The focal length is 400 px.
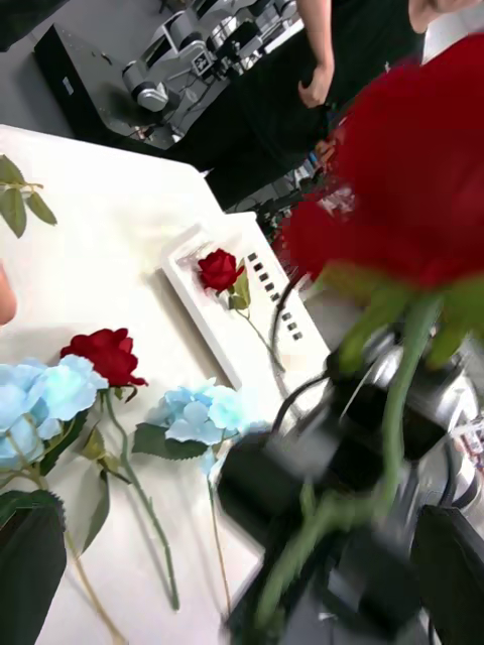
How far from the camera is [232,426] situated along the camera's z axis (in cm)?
45.5

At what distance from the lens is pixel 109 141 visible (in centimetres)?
196.7

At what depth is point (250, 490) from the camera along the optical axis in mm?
197

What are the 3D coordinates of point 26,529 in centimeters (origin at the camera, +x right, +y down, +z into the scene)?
(-4.7, 4.6, 8.7)

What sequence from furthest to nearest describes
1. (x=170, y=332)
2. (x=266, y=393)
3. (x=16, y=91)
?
(x=16, y=91)
(x=266, y=393)
(x=170, y=332)

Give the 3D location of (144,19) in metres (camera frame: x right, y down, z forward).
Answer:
(-0.855, -2.731, 3.513)

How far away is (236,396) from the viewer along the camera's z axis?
47.7 centimetres

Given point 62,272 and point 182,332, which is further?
point 182,332

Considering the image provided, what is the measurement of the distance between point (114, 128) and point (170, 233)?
1.510 metres

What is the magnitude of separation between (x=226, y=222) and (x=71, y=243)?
27.4 cm

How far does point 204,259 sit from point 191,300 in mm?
134

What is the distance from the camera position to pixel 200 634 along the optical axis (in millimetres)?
425

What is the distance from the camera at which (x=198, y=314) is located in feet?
2.110

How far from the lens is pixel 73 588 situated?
0.341 m

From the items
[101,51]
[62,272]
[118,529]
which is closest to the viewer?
[118,529]

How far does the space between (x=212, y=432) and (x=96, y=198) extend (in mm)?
404

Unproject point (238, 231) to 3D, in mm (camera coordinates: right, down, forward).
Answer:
(-3, -191, 827)

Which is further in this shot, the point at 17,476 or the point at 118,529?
the point at 118,529

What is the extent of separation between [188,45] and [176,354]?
196.9cm

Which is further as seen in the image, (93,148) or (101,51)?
(101,51)

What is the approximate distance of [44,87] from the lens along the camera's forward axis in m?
1.961

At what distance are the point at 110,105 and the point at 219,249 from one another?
1718mm

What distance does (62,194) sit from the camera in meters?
0.548
